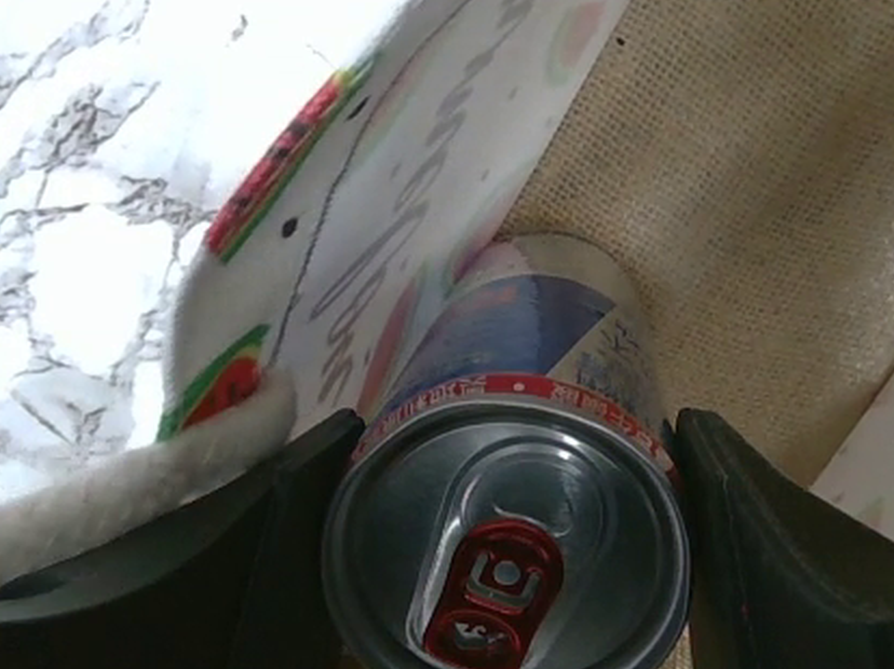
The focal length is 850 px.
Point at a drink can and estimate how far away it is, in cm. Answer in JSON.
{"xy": [508, 544], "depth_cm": 11.5}
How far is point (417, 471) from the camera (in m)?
0.116
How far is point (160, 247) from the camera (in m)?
0.250
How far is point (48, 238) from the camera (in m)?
0.251
